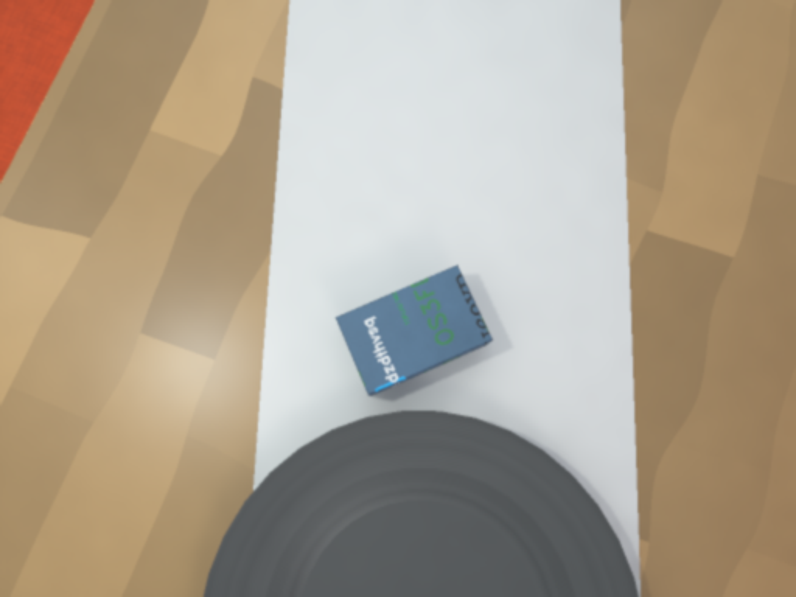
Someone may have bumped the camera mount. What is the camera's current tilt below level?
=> 79°.
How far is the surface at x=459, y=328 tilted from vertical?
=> 90°.
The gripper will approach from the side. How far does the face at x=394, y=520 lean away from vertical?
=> 90°.
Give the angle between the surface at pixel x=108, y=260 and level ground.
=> 0°.
